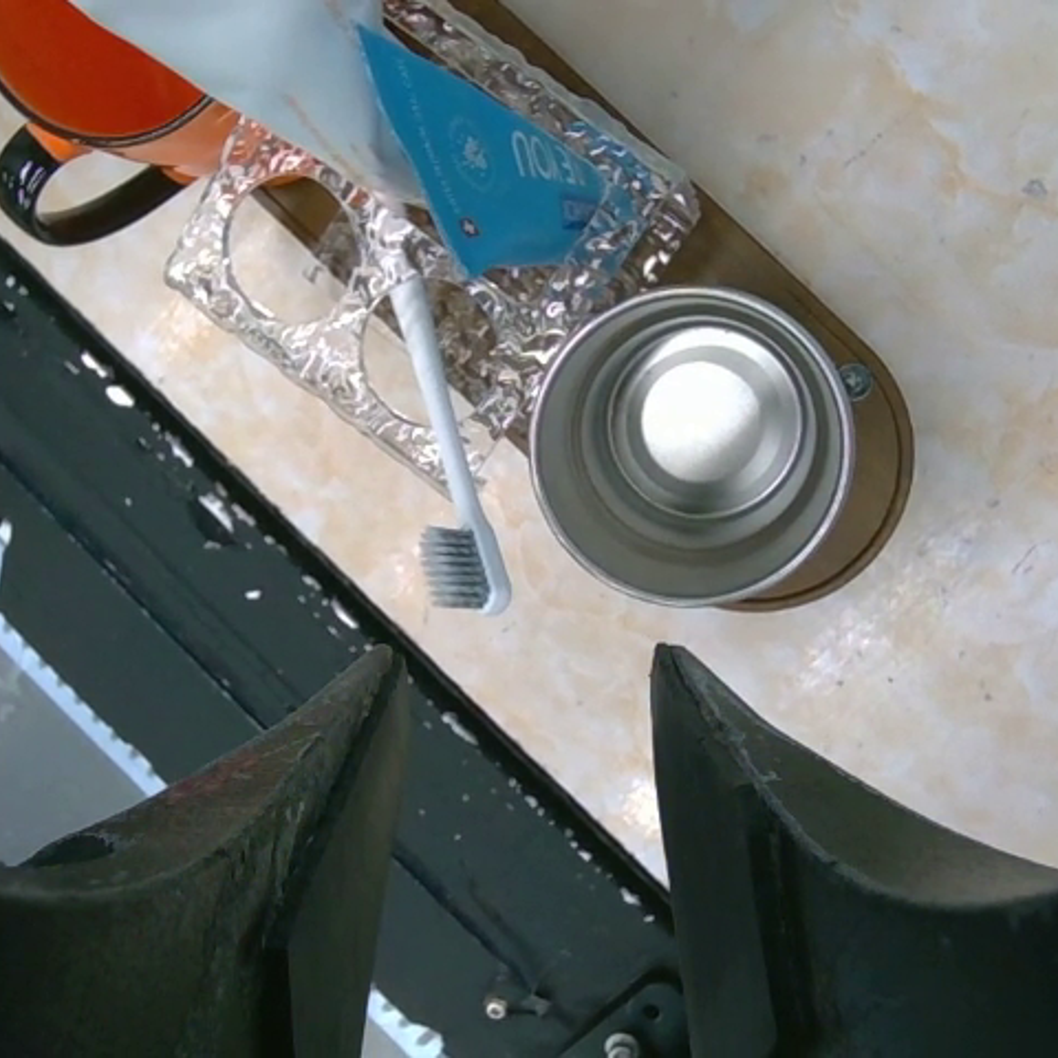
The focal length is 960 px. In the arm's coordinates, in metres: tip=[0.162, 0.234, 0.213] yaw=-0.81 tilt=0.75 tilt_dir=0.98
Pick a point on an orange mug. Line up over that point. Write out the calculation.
Orange mug: pixel (102, 100)
Spot straight below the gripper: (607, 564)
Offset right in the image ≈ -0.138 m
Offset up in the image ≈ 0.119 m
Image right, in the arm's axes = (cos(yaw), sin(yaw)) = (cos(-0.81), sin(-0.81)) = (0.689, -0.724)
Image up, in the arm's axes = (-sin(yaw), cos(yaw)) = (0.724, 0.689)
Move = offset right × image right + offset up × image up = -0.138 × (0.689, -0.724) + 0.119 × (0.724, 0.689) = (-0.009, 0.182) m
Target = tip + move = (0.162, 0.234) + (-0.009, 0.182) = (0.153, 0.416) m
Length of the move = √((-0.009)² + 0.182²) = 0.182 m
Lined up before the move (within 0.02 m)? 0.182 ≥ 0.02, so no
